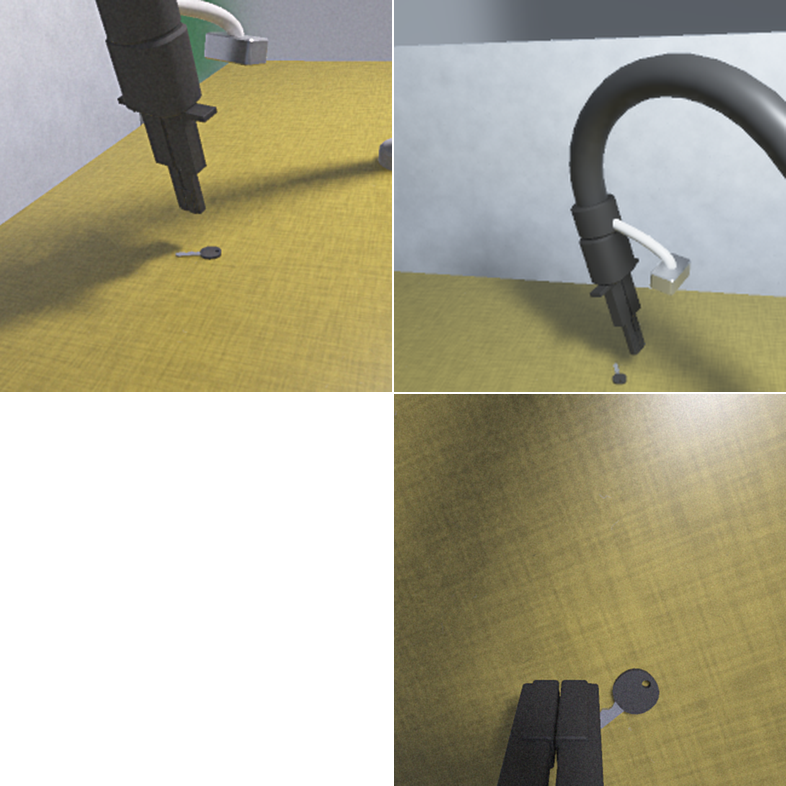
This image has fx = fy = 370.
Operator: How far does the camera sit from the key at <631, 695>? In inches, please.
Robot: 6.6 in
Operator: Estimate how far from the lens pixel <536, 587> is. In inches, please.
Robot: 6.5 in
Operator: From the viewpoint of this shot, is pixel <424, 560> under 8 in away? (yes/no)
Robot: yes
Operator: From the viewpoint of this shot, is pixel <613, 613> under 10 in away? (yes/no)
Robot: yes
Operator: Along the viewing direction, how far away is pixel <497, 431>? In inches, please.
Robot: 6.1 in
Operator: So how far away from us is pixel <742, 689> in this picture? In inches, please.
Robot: 6.6 in
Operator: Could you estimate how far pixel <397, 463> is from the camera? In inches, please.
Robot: 6.2 in
